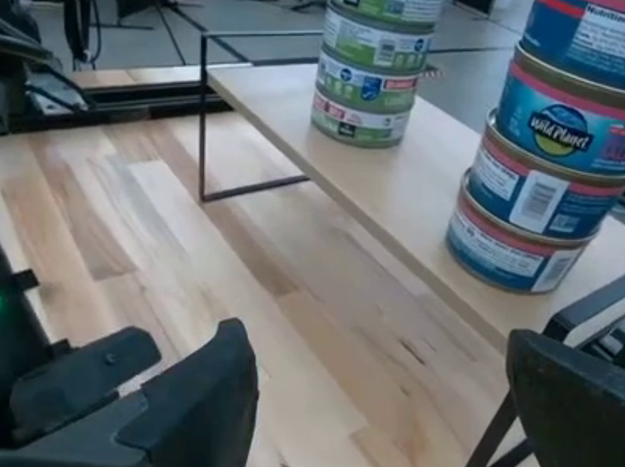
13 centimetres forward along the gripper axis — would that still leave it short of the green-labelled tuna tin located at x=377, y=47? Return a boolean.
true
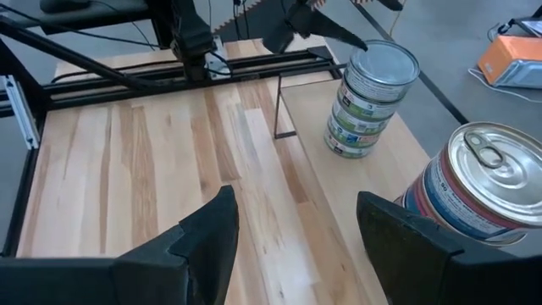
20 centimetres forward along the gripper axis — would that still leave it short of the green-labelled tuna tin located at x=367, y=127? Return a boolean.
true
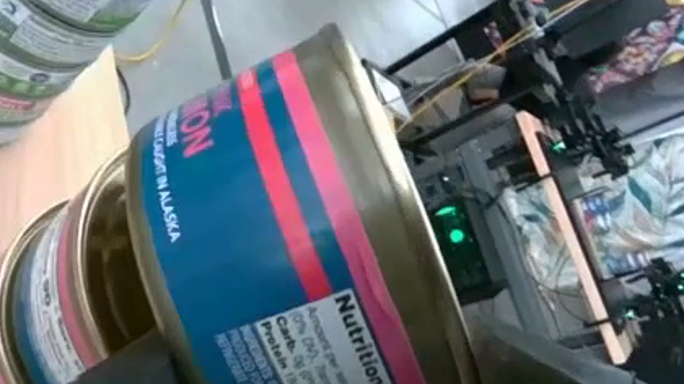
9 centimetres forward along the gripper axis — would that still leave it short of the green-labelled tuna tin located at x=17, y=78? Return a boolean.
true
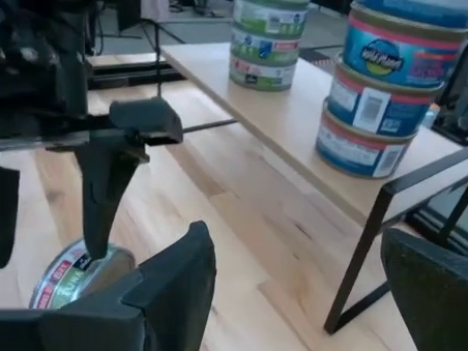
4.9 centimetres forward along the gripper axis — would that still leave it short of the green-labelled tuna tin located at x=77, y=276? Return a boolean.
true
